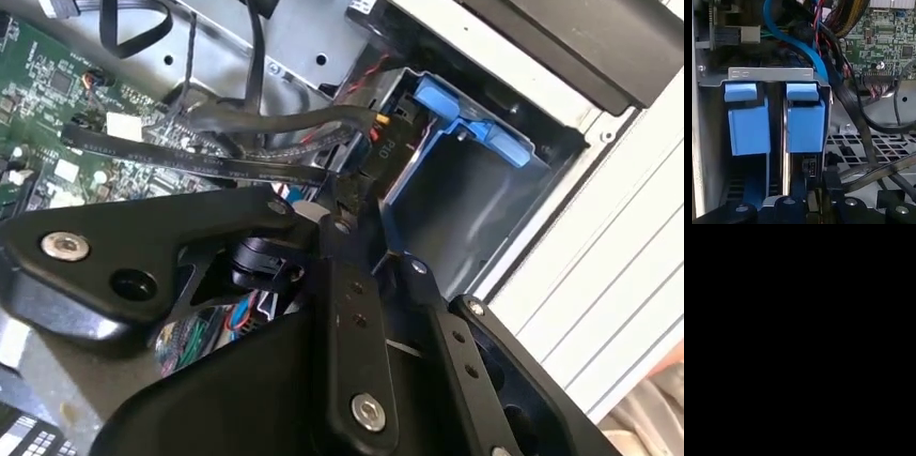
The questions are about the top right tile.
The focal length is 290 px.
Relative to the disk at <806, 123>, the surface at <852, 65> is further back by 0.132 metres.
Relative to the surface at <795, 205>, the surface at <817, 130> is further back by 0.050 metres.
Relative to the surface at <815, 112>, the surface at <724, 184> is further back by 0.084 metres.
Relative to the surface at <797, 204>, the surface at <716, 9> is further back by 0.044 metres.
